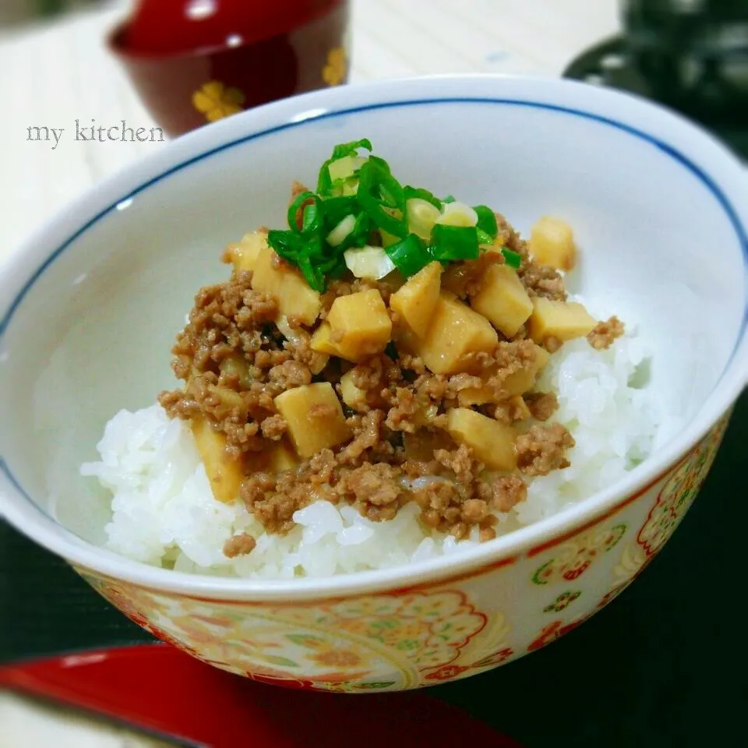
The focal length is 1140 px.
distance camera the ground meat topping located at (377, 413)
Approximately 17.3 centimetres.

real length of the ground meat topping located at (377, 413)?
Estimated 6.3 centimetres.

